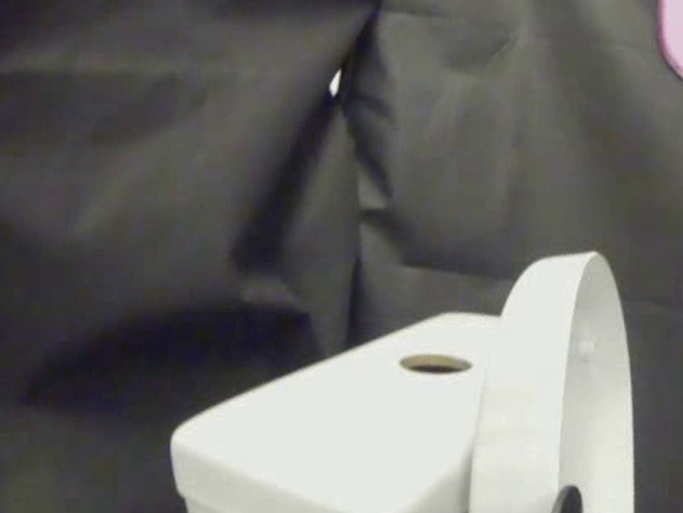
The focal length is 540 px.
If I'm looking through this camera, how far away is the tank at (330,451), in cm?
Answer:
It's 20.3 centimetres away.
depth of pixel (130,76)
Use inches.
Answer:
Estimated at 13.3 inches.
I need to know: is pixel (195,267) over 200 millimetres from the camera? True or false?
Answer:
true
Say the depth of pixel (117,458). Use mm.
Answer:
Looks like 321 millimetres.
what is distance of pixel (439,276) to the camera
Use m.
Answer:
Pixel (439,276) sits about 0.634 metres away.
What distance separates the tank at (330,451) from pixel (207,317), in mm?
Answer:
I'd say 233 millimetres.
